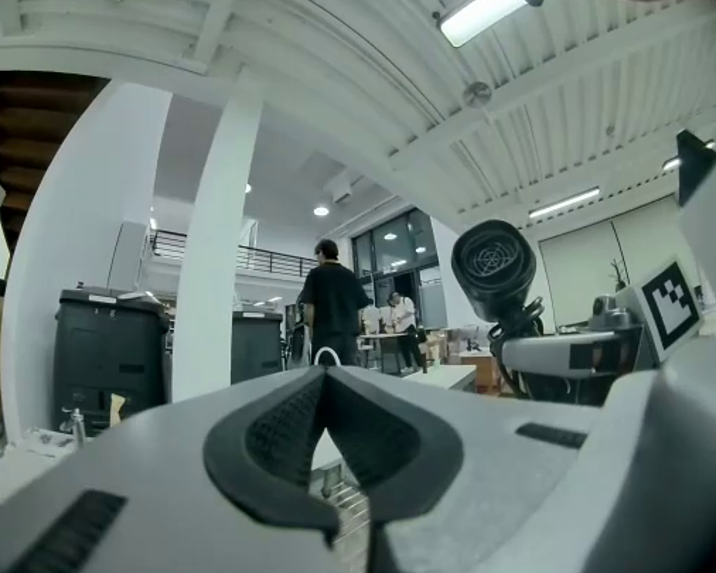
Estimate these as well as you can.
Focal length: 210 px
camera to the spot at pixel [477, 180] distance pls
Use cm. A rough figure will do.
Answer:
~253 centimeters
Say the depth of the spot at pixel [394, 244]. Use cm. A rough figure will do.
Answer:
~696 centimeters
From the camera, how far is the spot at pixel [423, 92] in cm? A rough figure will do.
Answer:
~130 centimeters
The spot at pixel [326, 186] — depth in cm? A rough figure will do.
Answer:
~617 centimeters
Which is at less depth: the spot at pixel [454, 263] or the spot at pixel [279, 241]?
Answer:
the spot at pixel [454, 263]
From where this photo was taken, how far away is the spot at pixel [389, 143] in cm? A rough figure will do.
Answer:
~186 centimeters
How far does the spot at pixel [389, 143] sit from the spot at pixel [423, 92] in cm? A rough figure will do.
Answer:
~61 centimeters
